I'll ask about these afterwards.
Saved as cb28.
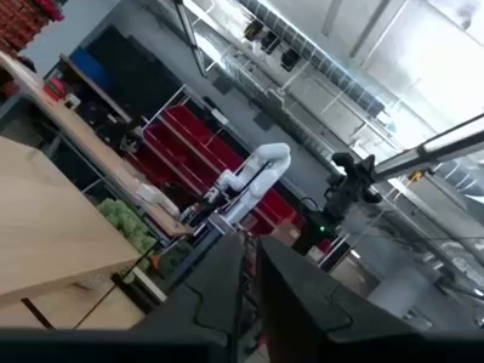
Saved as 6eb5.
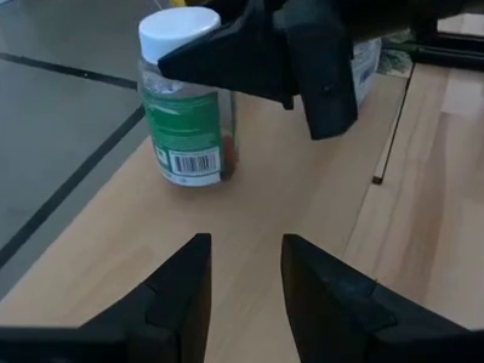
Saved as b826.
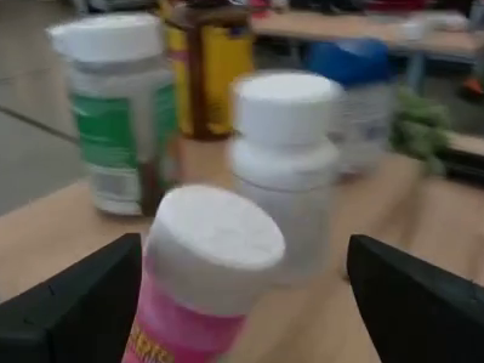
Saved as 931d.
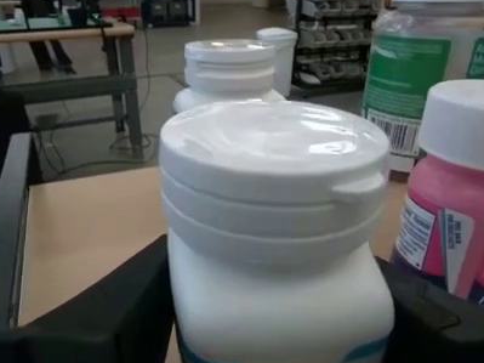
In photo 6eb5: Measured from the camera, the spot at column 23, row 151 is 1.9 m away.
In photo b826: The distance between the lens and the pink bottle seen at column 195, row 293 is 0.1 m.
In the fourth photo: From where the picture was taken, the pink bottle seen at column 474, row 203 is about 0.1 m away.
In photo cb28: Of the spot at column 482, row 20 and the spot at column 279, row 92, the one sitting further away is the spot at column 279, row 92.
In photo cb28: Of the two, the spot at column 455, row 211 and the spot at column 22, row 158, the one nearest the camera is the spot at column 22, row 158.
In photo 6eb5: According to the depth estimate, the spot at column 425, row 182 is 0.5 m from the camera.
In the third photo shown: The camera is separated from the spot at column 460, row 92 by 3.3 m.
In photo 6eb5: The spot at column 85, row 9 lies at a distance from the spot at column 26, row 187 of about 1.8 m.
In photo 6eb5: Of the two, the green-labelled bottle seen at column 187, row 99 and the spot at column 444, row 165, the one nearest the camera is the green-labelled bottle seen at column 187, row 99.
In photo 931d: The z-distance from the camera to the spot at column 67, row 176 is 2.3 m.
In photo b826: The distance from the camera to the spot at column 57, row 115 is 3.2 m.
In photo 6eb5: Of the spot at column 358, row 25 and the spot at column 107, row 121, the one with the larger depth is the spot at column 107, row 121.
